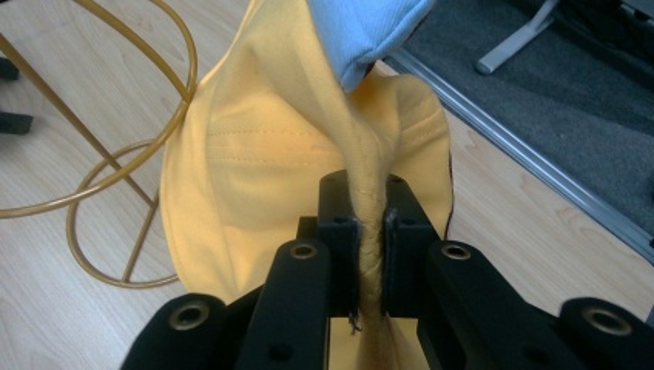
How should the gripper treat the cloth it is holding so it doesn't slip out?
Keep the jaws firmly closed on the pinched fold and move it slowly.
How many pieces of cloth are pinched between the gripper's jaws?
One piece of cloth is pinched between the jaws.
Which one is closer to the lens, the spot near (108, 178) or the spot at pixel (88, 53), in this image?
the spot near (108, 178)
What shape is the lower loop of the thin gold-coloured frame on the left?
A round ring
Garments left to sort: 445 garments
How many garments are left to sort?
There are 445 garments left to sort.
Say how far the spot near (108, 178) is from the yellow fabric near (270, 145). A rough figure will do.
approx. 0.08 m
